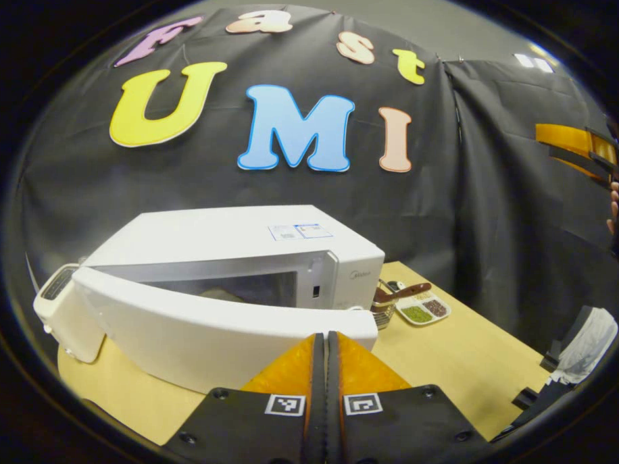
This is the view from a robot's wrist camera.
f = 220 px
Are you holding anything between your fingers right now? No, they're closed and empty.
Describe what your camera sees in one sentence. A white microwave with its door partly open sits on a light wooden table beside a small dish of food, in front of a black curtain with colourful letters on it, with my gripper's orange and black fingers at the bottom.
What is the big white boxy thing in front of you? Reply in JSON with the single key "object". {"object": "microwave oven"}
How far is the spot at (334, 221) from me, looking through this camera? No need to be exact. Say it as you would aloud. Four hundred twenty-three millimetres.
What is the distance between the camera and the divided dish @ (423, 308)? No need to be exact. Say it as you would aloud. Five hundred sixteen millimetres.
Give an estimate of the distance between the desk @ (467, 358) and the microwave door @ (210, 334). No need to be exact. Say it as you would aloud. Five hundred fifty millimetres.
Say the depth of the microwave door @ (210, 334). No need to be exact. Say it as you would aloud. One hundred twenty-seven millimetres.
